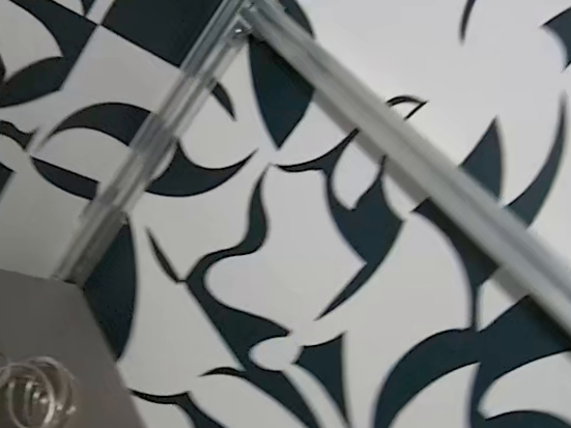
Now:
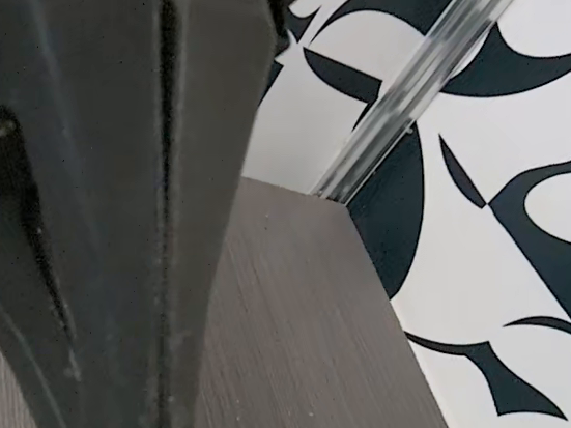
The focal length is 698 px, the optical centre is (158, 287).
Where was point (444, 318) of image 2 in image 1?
[157, 375]
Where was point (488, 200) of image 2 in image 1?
[183, 278]
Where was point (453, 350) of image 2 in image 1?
[164, 400]
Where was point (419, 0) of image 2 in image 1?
[121, 120]
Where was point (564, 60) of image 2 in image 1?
[224, 171]
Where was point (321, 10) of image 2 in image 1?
[42, 127]
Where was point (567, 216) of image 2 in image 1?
[232, 289]
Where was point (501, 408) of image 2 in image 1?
out of view
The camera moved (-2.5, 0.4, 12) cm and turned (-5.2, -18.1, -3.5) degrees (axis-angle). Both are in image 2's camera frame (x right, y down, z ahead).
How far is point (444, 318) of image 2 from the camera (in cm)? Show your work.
Same point in image 1: (157, 375)
Lens distortion: small
Corrected for the turn = (157, 375) rotated by (5.2, 18.1, 3.5) degrees = (380, 320)
Shift in x = 380 − 444 = -64 px
Pixels from centre = 380 − 158 = 222 px
Depth = (focal length × move right − pixels from centre × move ahead) / shift = (698 × (-2.5) − 222 × 12) / (-64) = (-1745 − 2664) / (-64) = -4409 / (-64) = 68.9 cm
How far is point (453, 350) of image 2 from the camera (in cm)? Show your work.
Same point in image 1: (164, 400)
Lens distortion: small, but non-square pixels can throw off triangulation
Depth by eye ≈ 67.4 cm
